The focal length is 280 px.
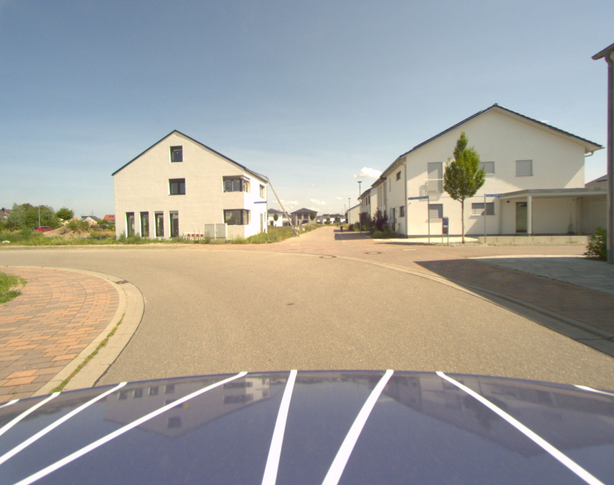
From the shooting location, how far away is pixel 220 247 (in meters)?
18.4

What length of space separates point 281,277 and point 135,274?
5660 millimetres

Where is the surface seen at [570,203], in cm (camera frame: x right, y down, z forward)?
(1791, -270, 2026)

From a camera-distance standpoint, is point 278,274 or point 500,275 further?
point 278,274

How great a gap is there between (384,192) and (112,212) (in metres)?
26.8

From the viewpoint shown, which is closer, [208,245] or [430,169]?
[208,245]

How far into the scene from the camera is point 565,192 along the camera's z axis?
17.3 m

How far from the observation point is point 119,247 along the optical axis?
62.0ft

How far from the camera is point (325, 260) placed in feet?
40.2

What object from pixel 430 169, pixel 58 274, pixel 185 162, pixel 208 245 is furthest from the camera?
pixel 185 162

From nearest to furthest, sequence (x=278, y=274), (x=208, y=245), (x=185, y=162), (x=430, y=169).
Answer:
(x=278, y=274) < (x=208, y=245) < (x=430, y=169) < (x=185, y=162)

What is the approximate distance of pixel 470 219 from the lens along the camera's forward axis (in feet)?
68.7

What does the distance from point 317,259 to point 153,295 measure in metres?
7.08

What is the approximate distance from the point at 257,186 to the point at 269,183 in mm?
1202

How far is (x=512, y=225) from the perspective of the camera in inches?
815

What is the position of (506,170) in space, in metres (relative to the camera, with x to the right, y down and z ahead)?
(13.88, -5.10, 20.44)

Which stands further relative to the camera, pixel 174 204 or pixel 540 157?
pixel 174 204

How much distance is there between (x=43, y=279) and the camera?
933 cm

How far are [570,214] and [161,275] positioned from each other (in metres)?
25.6

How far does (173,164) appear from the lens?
23.6 meters

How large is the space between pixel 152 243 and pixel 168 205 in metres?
4.35

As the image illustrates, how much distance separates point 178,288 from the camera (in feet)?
25.9

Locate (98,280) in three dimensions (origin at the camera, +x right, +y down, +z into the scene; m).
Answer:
(-7.04, 1.27, 9.29)
